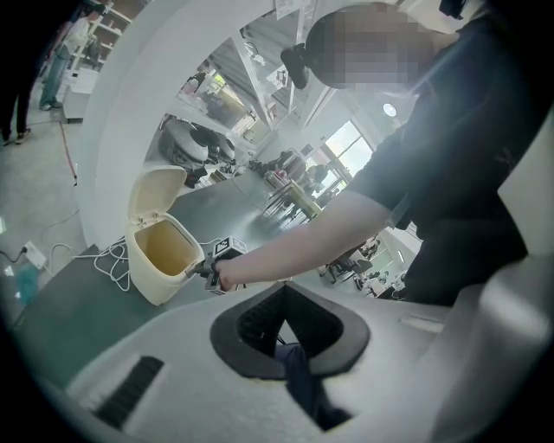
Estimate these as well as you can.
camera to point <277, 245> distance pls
I'd estimate 0.3 m.
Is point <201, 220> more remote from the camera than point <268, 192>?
no
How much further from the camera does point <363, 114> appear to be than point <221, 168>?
by 2.1 m
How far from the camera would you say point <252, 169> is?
Close to 4.2 m.
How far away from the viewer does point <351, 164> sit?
I'd estimate 4.6 m.
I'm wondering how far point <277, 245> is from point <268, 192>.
Looks like 3.3 m.
